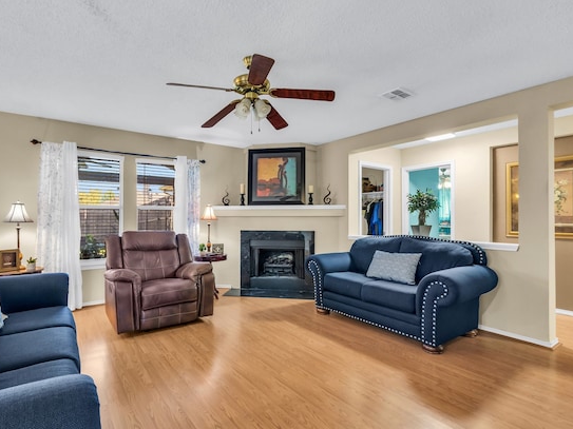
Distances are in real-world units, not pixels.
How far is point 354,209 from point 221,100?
2.67 meters

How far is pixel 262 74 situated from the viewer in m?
2.11

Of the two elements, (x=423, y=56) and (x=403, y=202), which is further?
(x=403, y=202)

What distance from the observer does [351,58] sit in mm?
2557

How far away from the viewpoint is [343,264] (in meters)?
4.28

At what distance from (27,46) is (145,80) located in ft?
2.81

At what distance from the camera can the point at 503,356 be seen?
2.89m

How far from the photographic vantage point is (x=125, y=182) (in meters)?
4.56

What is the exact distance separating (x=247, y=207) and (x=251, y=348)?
8.76ft

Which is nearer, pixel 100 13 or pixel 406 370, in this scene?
pixel 100 13

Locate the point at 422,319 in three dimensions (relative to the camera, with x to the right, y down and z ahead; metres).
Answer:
(1.23, 0.96, 2.99)

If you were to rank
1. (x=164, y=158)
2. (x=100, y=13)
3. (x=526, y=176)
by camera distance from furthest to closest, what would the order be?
(x=164, y=158), (x=526, y=176), (x=100, y=13)

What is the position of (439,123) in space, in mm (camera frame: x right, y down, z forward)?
(1800, -1071, 3899)

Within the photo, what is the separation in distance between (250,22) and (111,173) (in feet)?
11.0

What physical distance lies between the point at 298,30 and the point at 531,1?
1362 millimetres

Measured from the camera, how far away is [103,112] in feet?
12.2

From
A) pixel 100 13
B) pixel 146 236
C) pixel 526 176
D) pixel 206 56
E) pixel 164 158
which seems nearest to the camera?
pixel 100 13

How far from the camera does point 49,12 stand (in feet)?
6.25

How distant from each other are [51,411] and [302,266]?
4.49 metres

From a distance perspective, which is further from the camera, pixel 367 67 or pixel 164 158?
pixel 164 158

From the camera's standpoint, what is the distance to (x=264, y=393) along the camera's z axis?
2212 millimetres

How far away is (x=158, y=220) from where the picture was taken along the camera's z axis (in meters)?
4.92

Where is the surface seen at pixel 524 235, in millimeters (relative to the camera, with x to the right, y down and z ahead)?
(2318, 206, 3255)
